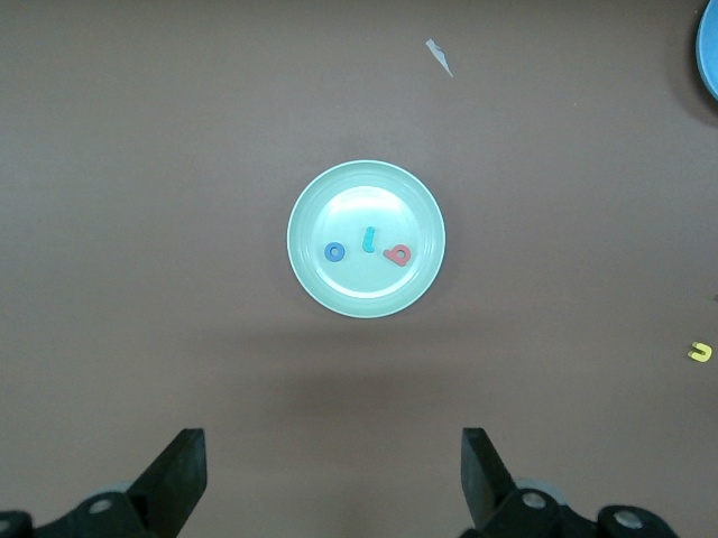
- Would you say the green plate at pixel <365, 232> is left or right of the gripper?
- Right!
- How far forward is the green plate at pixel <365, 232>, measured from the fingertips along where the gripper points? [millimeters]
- Approx. 408 mm.
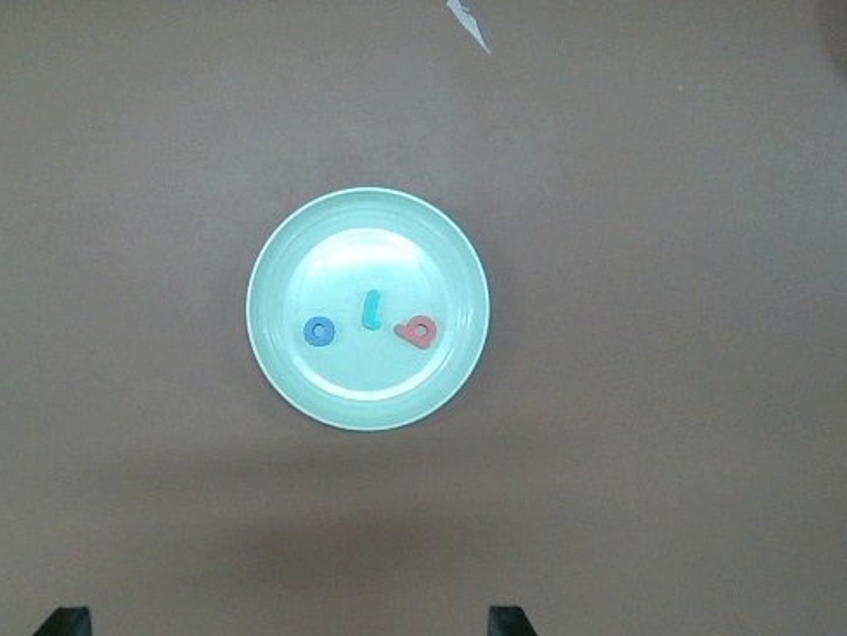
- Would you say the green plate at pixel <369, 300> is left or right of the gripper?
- Right!
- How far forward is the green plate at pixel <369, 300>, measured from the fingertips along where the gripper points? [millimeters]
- Approx. 410 mm.
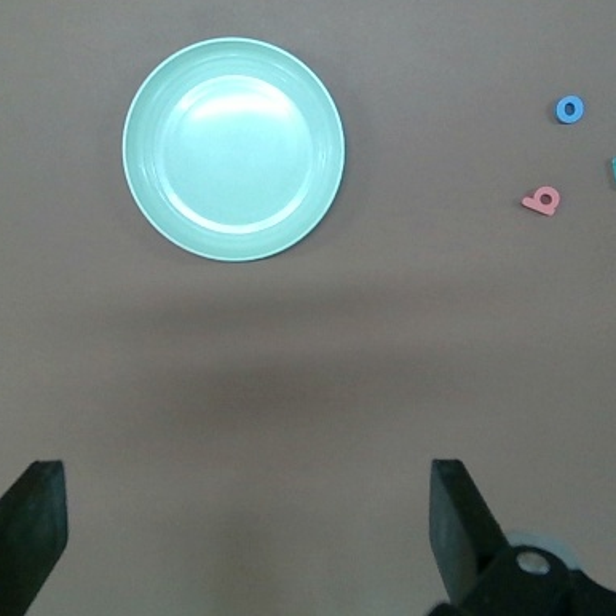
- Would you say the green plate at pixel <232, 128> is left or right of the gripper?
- Left!
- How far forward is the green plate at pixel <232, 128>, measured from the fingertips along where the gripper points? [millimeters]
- Approx. 417 mm.
